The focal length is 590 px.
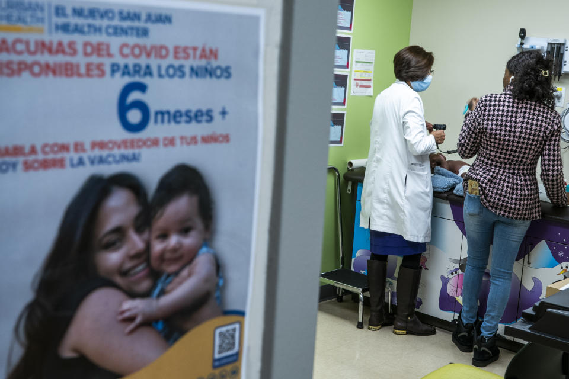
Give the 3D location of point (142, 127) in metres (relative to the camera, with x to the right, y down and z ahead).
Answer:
(-0.14, -0.06, 0.58)

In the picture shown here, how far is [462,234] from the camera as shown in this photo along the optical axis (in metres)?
3.54

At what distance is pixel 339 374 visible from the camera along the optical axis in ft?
10.4

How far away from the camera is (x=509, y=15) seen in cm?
413

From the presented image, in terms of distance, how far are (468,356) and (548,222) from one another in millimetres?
896

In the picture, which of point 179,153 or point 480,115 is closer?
point 179,153

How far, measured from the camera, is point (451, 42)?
4.41m

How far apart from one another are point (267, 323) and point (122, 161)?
0.29m

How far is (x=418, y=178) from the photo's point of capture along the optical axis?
3.46 metres

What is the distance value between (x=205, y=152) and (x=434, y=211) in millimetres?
3203

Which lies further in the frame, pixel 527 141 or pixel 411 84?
pixel 411 84

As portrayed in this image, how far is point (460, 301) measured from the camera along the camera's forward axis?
3607 millimetres

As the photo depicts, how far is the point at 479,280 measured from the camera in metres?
3.35

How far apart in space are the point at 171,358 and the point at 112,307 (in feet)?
0.34

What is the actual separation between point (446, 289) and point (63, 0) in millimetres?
3447

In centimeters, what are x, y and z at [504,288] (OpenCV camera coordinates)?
(120, 54, 322)

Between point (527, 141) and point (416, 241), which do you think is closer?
point (527, 141)

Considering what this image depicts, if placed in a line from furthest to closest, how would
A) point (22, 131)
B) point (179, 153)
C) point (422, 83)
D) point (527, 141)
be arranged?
point (422, 83) → point (527, 141) → point (179, 153) → point (22, 131)

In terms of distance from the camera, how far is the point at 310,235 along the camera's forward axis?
2.48ft

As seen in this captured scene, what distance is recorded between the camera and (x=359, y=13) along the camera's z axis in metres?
4.11

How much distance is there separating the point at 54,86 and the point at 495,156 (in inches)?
110

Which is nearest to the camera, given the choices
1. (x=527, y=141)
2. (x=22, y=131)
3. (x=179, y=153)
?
(x=22, y=131)

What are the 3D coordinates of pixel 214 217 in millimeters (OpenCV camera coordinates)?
(-78, 31, 663)
